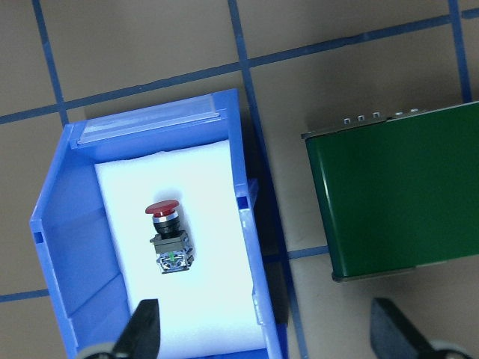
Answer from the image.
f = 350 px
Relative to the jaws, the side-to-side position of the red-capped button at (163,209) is 3.9 in left.
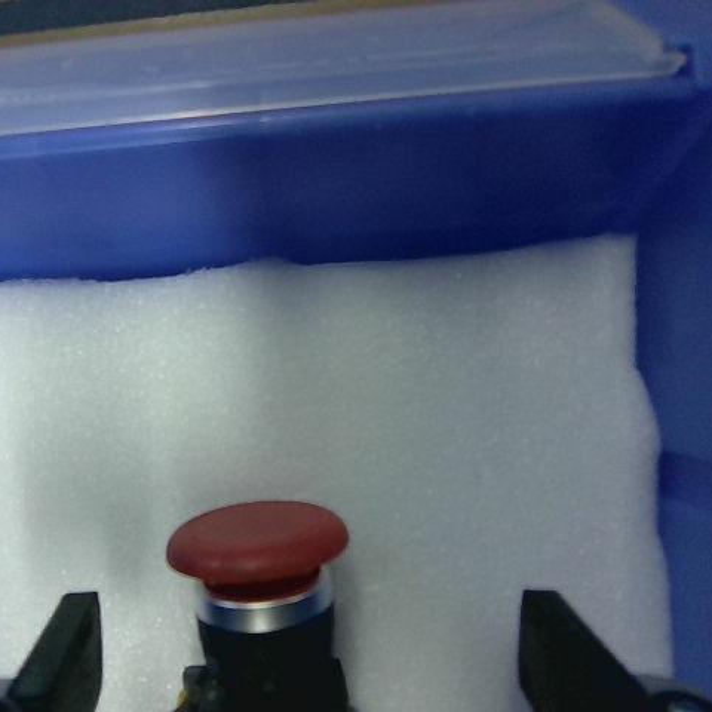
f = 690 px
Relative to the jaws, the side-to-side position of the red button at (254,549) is 0.6 in left.
